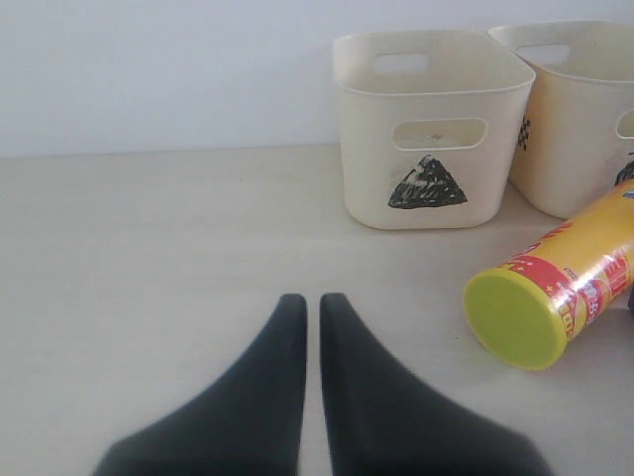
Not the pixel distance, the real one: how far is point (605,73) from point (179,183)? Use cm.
50.9 centimeters

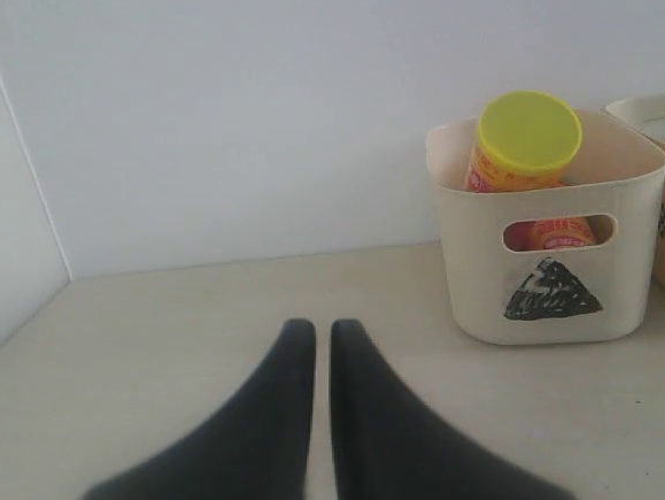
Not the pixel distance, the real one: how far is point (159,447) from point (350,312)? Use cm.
21.7 centimeters

